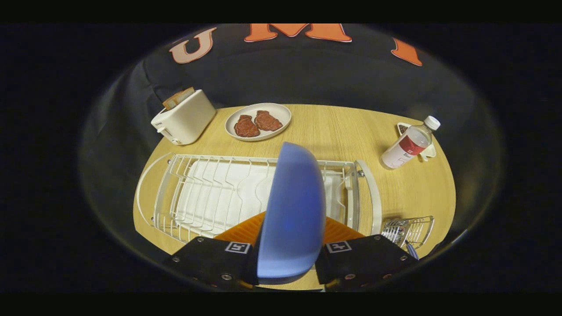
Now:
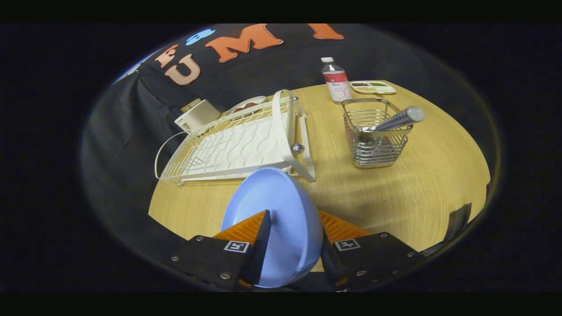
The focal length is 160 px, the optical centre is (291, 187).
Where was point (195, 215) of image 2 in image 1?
hidden
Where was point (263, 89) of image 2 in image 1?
[286, 94]
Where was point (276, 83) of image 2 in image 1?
[307, 93]
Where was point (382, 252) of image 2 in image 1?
on the gripper
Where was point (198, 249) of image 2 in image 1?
on the gripper
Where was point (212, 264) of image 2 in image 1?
on the gripper
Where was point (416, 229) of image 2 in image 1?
out of view
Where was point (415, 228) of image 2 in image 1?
out of view
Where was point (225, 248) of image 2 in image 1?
on the gripper
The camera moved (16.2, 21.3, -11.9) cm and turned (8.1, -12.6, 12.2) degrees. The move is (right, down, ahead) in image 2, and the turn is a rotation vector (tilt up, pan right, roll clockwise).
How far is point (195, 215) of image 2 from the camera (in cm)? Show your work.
In image 1: hidden, so can't triangulate
Depth ~ 35.2 cm
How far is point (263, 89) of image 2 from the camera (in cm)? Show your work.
In image 1: (286, 94)
Lens distortion: too large to triangulate
Depth ~ 61.7 cm
